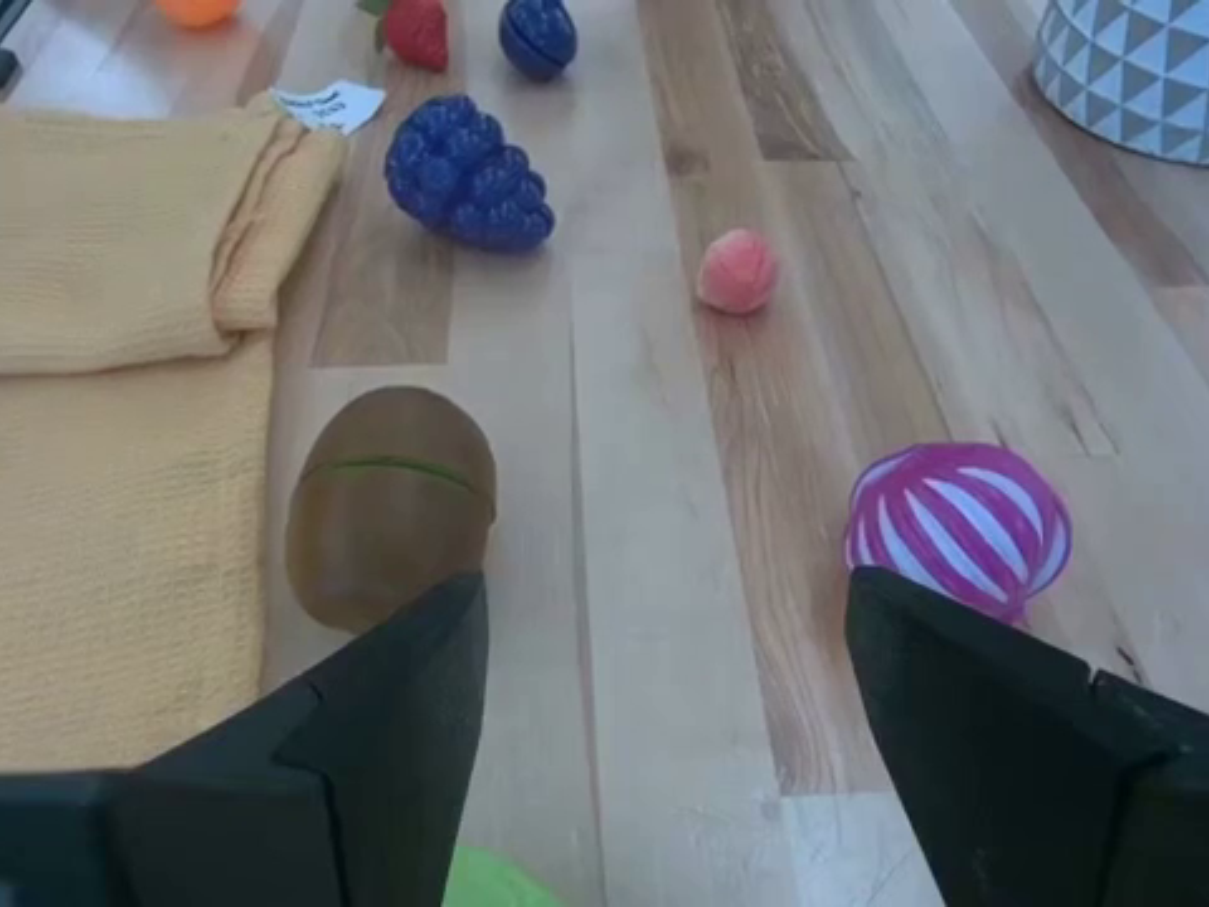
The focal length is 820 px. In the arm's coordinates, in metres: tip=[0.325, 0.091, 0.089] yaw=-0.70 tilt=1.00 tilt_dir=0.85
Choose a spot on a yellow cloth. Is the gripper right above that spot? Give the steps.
Yellow cloth: at (39, 255)
Spot straight below the gripper: (620, 808)
Offset right in the image: about -0.198 m
Offset up in the image: about 0.172 m
Image right, in the arm's axes = (cos(yaw), sin(yaw)) = (cos(-0.70), sin(-0.70)) = (0.765, -0.644)
Image up, in the arm's axes = (-sin(yaw), cos(yaw)) = (0.644, 0.765)
Move = offset right * image right + offset up * image up = -0.198 * (0.765, -0.644) + 0.172 * (0.644, 0.765) = (-0.041, 0.259) m
New position = tip + move = (0.325, 0.091) + (-0.041, 0.259) = (0.284, 0.350) m
Length of the move = sqrt((-0.041)^2 + 0.259^2) = 0.262 m
Lined up (within 0.02 m)? 0.262 >= 0.02, so no
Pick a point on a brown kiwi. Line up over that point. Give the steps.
Brown kiwi: at (391, 515)
Spot straight below the gripper: (620, 808)
Offset right in the image: about -0.056 m
Offset up in the image: about 0.055 m
Image right, in the arm's axes = (cos(yaw), sin(yaw)) = (cos(-0.70), sin(-0.70)) = (0.765, -0.644)
Image up, in the arm's axes = (-sin(yaw), cos(yaw)) = (0.644, 0.765)
Move = offset right * image right + offset up * image up = -0.056 * (0.765, -0.644) + 0.055 * (0.644, 0.765) = (-0.007, 0.078) m
New position = tip + move = (0.325, 0.091) + (-0.007, 0.078) = (0.318, 0.169) m
Length of the move = sqrt((-0.007)^2 + 0.078^2) = 0.078 m
Lined up before the move (within 0.02 m)? 0.078 >= 0.02, so no
